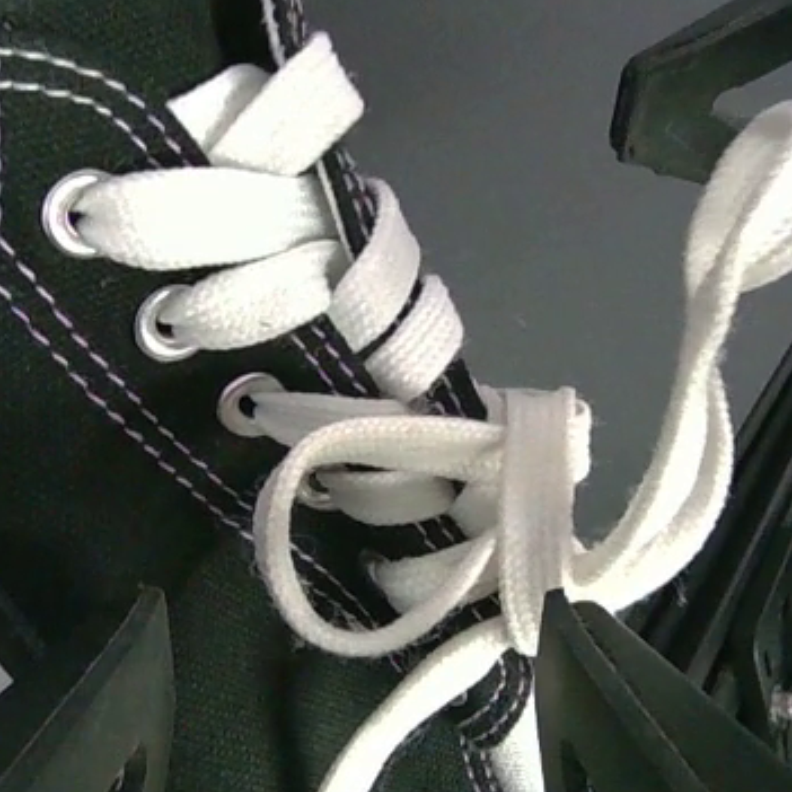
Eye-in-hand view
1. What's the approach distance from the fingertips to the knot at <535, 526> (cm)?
1.4cm
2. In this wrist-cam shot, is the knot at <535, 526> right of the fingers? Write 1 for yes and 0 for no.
1
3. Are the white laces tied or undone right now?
The laces are tied, with a loop sticking out.
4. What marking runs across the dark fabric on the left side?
double rows of light stitching
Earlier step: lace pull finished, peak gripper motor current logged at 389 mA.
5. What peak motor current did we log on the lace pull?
389 mA
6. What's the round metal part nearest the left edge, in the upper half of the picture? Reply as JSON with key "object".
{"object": "eyelet"}
